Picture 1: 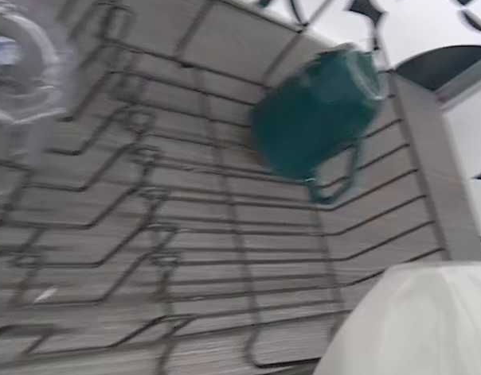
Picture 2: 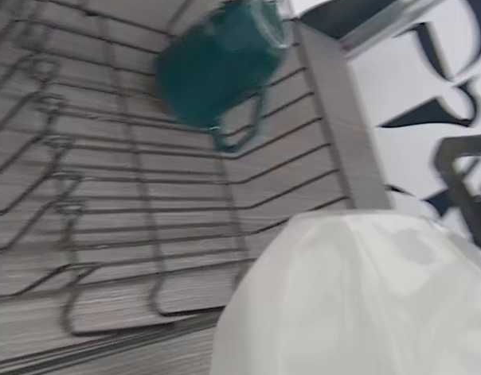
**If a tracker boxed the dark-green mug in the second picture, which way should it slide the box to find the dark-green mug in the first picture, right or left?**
Right.

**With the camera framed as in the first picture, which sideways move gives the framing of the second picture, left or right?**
Right.

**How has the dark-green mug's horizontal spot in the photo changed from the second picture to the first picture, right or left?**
Right.

